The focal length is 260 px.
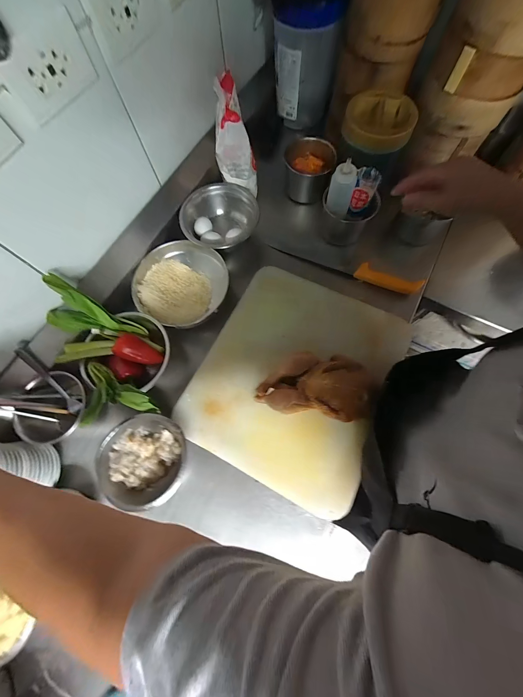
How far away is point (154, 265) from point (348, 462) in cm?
55.9

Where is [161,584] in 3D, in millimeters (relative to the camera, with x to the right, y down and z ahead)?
(-62, 146, 159)

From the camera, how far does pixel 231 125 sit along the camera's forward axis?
19.60 inches

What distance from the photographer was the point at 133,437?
1.534ft

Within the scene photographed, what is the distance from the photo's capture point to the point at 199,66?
1.623 feet

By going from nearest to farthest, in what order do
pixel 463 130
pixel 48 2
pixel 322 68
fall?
pixel 48 2, pixel 463 130, pixel 322 68

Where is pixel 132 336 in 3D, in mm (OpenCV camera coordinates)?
(-258, -24, 514)

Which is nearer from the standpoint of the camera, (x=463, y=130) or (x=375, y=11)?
(x=375, y=11)

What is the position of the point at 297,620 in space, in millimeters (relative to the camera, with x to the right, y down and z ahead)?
(17, 130, 123)

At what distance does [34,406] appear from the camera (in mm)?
448

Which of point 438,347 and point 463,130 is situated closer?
point 463,130

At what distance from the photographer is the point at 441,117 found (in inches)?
20.27

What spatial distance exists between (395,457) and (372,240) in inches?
20.04

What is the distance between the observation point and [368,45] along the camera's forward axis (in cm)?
50.7

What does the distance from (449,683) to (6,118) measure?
60.3 cm

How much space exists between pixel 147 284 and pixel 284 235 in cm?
34.7

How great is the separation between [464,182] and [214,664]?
55.9 centimetres

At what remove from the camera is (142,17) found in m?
0.425

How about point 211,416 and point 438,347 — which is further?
point 438,347

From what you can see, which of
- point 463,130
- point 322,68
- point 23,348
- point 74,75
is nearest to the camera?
point 74,75

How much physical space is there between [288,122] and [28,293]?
798mm

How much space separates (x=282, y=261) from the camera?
631 millimetres

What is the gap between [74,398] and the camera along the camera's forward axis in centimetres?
48.0
